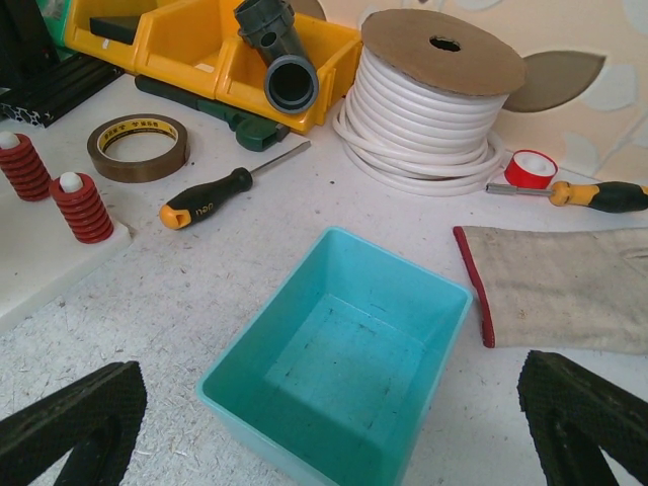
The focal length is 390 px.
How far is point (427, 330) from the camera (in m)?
0.292
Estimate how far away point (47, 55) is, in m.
0.506
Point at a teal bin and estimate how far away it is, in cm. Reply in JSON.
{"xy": [325, 387], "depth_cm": 27.2}
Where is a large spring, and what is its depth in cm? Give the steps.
Pixel: (75, 192)
Opposite edges: (64, 174), (102, 240)
Span in the image = √((102 − 64)² + (240 − 174)²) = 76 px
Actual span ≈ 6.1 cm
Depth = focal length × actual span ÷ span in the image = 390 × 6.1 ÷ 76 = 31.3 cm
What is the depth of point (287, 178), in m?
0.420
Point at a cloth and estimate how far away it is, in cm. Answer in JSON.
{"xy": [552, 289], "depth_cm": 33.1}
